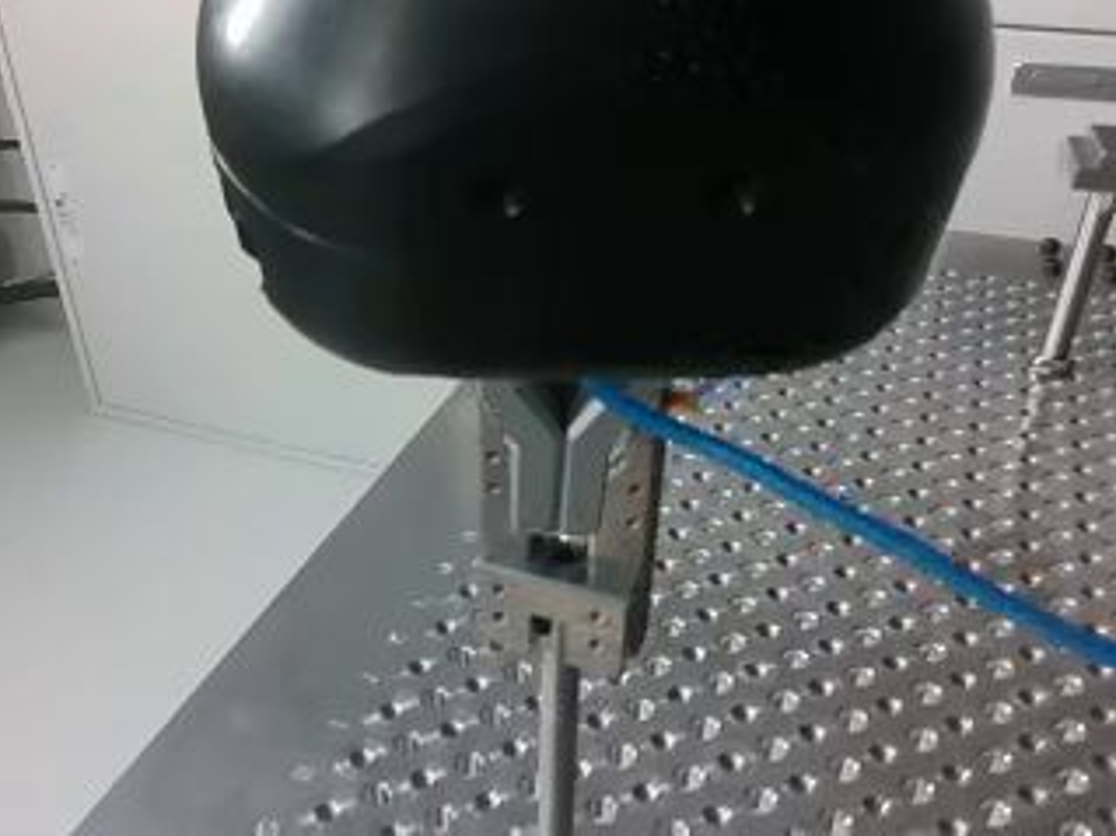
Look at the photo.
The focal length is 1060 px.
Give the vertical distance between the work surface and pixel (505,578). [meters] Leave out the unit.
0.120

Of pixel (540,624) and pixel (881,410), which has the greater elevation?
pixel (540,624)

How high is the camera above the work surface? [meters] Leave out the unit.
0.251

